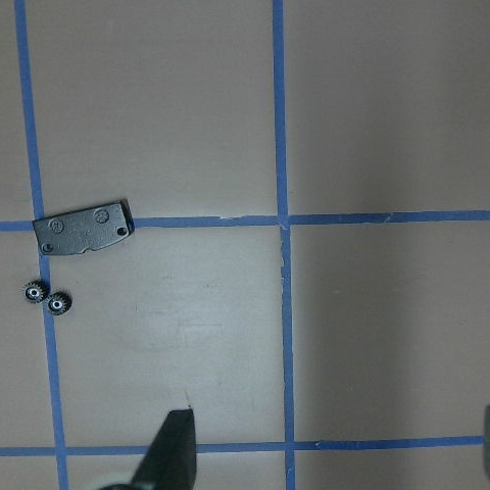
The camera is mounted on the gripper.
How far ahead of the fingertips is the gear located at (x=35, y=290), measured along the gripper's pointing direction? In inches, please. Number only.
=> 12.0
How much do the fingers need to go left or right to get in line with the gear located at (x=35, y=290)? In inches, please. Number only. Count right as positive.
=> -10.9
